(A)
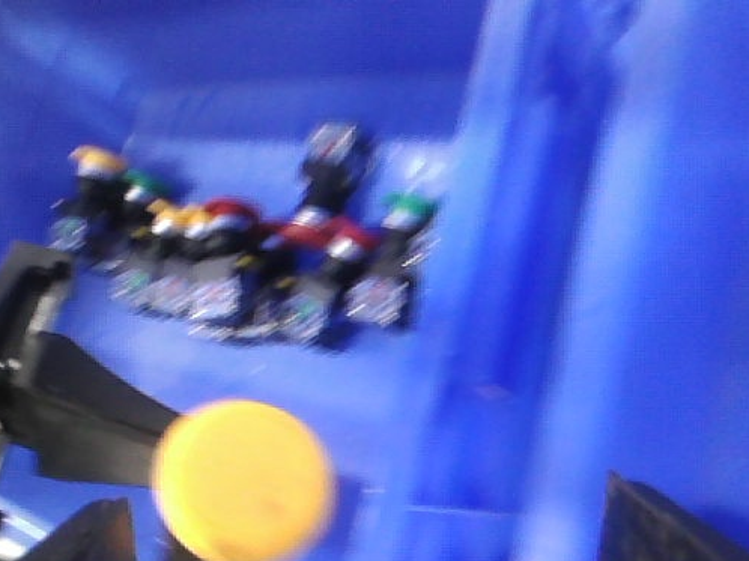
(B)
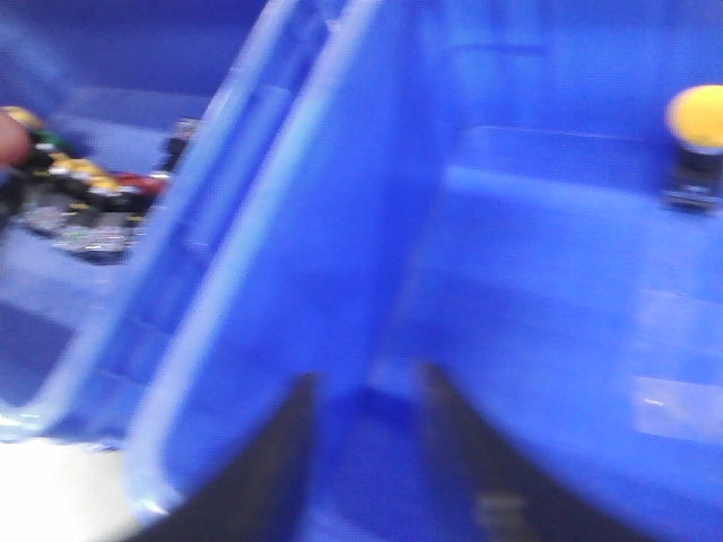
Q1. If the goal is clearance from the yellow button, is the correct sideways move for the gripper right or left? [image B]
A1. left

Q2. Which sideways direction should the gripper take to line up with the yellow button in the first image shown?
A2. left

